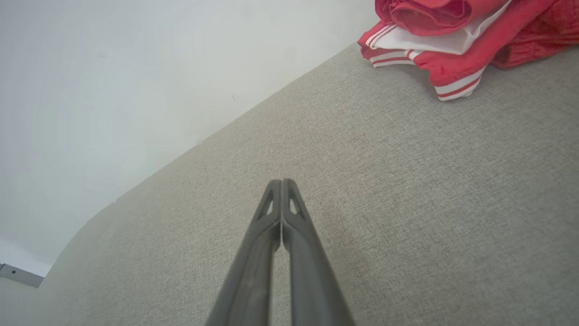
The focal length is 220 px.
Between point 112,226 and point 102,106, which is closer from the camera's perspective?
point 112,226

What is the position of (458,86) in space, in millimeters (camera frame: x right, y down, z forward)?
(132, -74, 170)

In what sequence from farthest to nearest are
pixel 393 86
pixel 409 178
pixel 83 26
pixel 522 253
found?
pixel 83 26, pixel 393 86, pixel 409 178, pixel 522 253

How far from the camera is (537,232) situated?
11.2cm

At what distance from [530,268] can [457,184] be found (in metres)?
0.059

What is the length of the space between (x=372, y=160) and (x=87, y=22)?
2.142 feet

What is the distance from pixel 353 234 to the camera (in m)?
0.158

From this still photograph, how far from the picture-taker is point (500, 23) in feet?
0.482

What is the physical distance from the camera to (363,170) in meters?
0.186

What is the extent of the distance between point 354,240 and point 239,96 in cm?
53.6

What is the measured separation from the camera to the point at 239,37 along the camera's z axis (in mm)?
508

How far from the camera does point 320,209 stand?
0.601 ft

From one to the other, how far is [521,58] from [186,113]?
25.15 inches

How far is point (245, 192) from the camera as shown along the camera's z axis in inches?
9.43

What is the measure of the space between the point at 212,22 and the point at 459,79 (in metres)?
0.516

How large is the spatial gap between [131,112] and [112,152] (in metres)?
0.154

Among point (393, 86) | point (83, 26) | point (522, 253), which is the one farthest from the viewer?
point (83, 26)

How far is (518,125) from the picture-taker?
0.146 meters

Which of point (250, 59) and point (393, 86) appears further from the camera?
point (250, 59)

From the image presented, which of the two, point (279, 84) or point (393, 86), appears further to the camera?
point (279, 84)

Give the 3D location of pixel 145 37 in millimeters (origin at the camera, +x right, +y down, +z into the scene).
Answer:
(-322, -320, 485)

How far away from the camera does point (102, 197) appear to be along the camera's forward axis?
0.725 meters

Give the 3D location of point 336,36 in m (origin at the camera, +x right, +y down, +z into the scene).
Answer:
(0.111, -0.345, 0.528)
